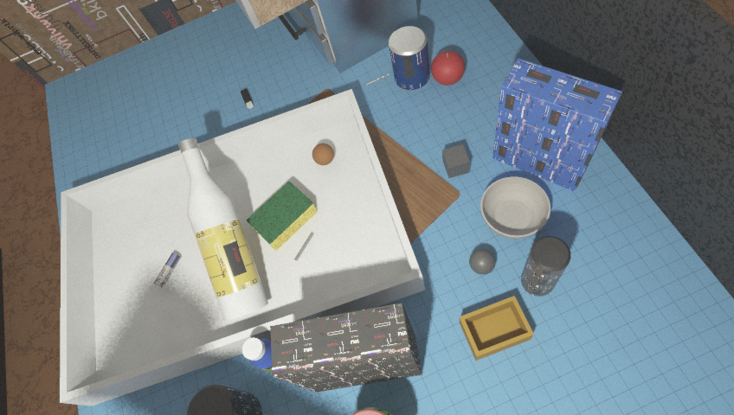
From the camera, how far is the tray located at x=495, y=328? 770 mm
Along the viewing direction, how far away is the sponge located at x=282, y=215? 876 mm
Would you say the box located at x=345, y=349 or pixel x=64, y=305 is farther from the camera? pixel x=64, y=305
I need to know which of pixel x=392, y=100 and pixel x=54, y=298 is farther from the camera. pixel x=54, y=298
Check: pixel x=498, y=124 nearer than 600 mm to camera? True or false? false
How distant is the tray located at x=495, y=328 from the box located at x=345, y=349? 292 mm
